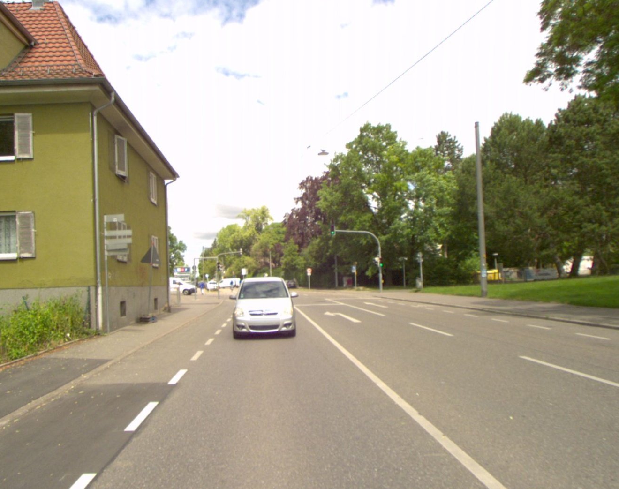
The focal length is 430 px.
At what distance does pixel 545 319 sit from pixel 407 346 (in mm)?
7520

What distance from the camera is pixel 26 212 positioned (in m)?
11.0

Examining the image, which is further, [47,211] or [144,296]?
[144,296]

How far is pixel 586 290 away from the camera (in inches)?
917

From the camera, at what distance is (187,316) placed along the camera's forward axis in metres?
19.0

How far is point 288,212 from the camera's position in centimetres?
7961

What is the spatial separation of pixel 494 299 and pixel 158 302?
1747cm

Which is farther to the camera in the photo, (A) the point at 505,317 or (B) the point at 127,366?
(A) the point at 505,317

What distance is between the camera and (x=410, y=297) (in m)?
30.1

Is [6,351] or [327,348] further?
[327,348]

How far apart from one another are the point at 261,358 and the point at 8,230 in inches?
332

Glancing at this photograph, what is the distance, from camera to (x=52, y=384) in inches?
254

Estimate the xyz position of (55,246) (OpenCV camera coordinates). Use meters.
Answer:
(-7.06, 0.05, 11.08)

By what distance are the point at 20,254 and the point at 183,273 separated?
44.4 metres

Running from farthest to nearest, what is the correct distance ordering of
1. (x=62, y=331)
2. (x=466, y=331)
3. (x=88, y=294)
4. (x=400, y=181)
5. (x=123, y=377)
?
1. (x=400, y=181)
2. (x=466, y=331)
3. (x=88, y=294)
4. (x=62, y=331)
5. (x=123, y=377)

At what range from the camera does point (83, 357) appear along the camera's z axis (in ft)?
28.7

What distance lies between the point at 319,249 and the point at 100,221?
160ft

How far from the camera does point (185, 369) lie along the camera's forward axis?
306 inches

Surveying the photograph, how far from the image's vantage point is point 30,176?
36.6 feet

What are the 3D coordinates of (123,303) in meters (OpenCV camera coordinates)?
(-6.23, 1.93, 13.38)

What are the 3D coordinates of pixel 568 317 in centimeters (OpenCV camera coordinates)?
(862, 253, 1545)

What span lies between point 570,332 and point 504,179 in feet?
111

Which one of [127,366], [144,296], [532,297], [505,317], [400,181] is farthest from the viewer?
[400,181]
